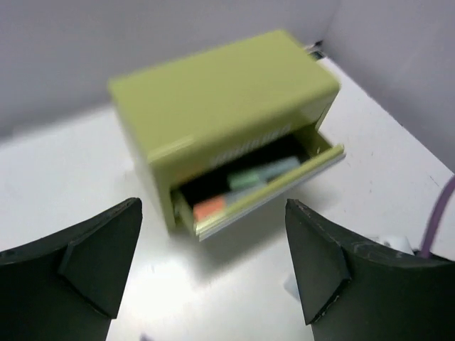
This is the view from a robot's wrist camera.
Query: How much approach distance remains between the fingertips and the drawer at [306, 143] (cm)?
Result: 24.5
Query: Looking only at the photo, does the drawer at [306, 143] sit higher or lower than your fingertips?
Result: higher
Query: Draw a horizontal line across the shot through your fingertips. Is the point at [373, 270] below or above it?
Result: below
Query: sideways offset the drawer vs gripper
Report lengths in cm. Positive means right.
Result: 14.1
